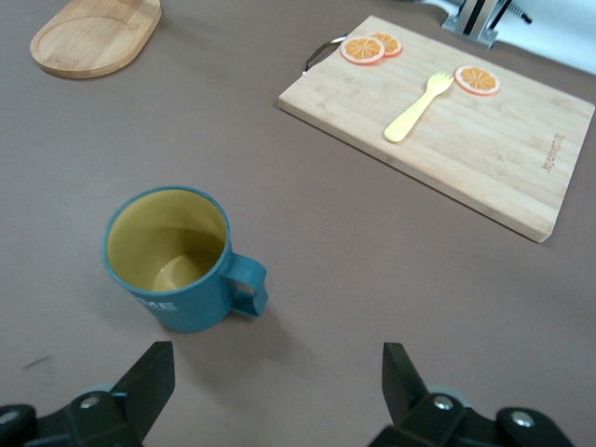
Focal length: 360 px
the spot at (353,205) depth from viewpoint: 37 cm.
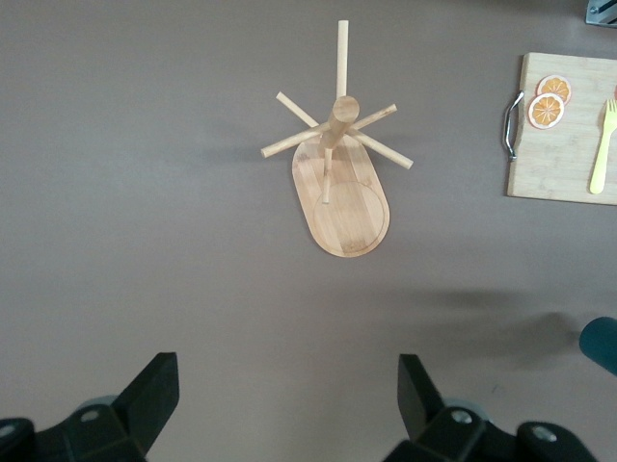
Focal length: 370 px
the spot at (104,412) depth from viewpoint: 11 cm.
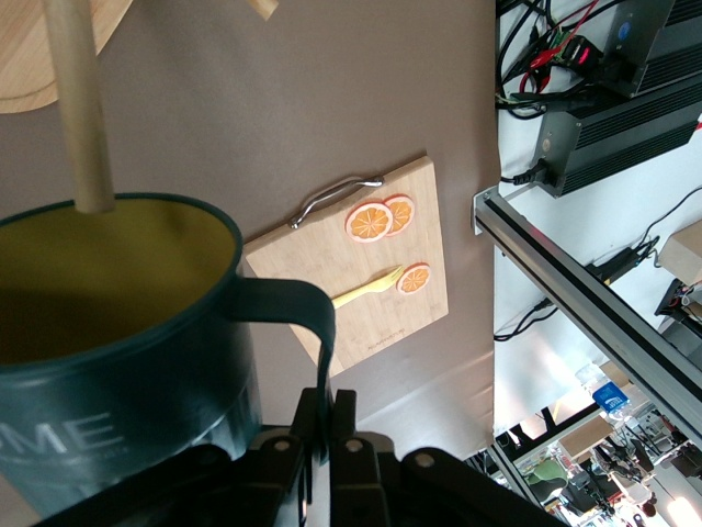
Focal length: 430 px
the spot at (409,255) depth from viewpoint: 58 cm.
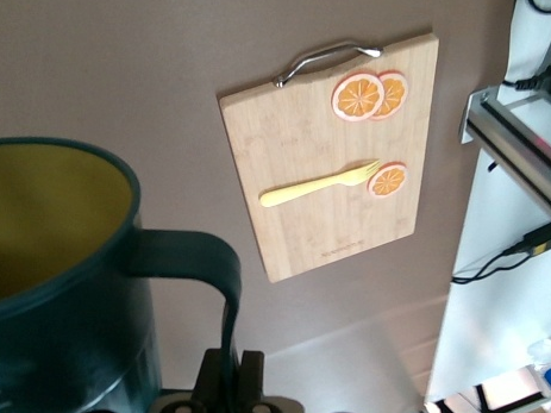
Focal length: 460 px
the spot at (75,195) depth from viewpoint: 15 cm.
